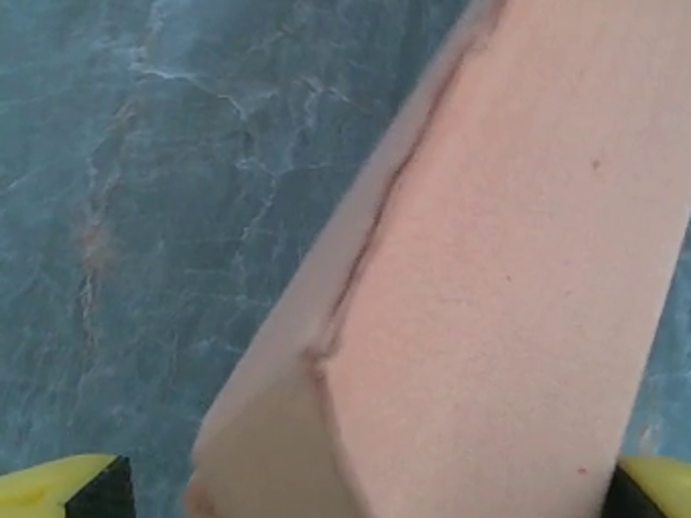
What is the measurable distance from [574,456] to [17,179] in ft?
0.707

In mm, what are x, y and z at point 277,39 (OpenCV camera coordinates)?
(-23, -73, 263)

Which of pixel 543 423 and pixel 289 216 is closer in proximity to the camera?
pixel 543 423

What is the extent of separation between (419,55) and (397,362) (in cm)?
18.9

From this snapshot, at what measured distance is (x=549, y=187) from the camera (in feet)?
0.335

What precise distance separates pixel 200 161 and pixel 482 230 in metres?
0.169

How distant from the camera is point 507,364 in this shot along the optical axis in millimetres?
90

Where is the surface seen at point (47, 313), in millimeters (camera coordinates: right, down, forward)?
(-88, 16, 239)

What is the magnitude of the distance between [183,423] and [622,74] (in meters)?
0.158

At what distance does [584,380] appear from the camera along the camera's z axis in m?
0.093

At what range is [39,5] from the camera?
275 millimetres

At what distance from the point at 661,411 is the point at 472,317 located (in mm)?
148

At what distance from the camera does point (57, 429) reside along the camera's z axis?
22.9 cm

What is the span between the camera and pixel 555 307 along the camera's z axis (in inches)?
3.78

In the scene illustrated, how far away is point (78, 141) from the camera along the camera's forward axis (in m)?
0.257

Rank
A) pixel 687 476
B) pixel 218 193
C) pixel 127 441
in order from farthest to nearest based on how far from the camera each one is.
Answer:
pixel 218 193
pixel 127 441
pixel 687 476

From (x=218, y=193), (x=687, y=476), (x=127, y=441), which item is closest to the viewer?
(x=687, y=476)

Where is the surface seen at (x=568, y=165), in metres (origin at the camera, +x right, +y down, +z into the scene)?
(0.029, -0.012, 0.105)

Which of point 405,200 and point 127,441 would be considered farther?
point 127,441

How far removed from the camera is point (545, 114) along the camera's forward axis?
4.19 inches

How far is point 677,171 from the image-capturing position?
0.112 meters

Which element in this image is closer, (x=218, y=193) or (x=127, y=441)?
(x=127, y=441)

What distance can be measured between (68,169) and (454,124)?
0.602 feet
